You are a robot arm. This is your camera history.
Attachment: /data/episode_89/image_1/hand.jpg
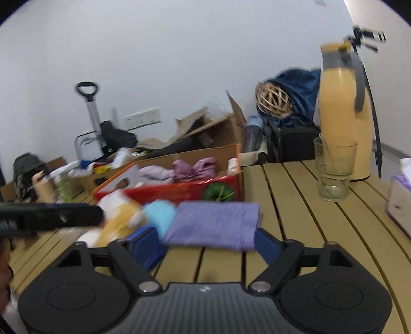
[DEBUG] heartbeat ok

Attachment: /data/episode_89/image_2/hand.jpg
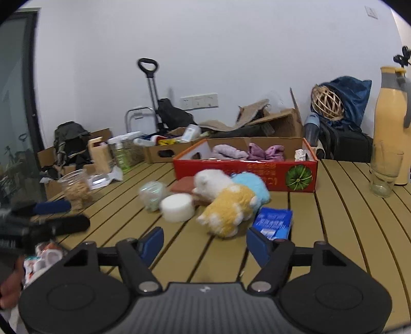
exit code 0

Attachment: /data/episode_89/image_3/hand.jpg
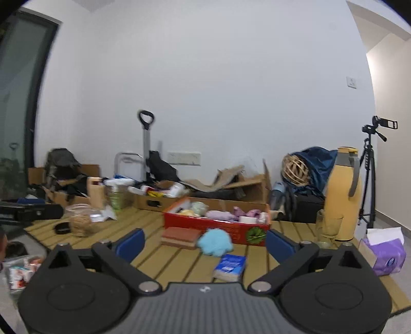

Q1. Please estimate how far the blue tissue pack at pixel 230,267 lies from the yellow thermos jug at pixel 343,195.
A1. 16.8 in

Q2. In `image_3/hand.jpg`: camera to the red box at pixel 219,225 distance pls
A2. 21.3 in

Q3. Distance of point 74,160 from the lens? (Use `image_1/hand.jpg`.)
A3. 51.1 in

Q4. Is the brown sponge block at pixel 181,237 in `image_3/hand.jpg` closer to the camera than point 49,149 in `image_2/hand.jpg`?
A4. yes

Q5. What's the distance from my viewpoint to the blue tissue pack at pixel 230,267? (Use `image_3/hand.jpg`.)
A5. 14.9 in

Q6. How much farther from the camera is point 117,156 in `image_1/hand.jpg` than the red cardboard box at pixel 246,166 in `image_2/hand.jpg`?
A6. 7.9 in

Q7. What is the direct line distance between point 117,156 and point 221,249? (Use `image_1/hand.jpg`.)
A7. 19.5 in

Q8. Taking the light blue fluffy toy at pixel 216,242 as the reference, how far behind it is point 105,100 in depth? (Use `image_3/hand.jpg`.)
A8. 38.9 in

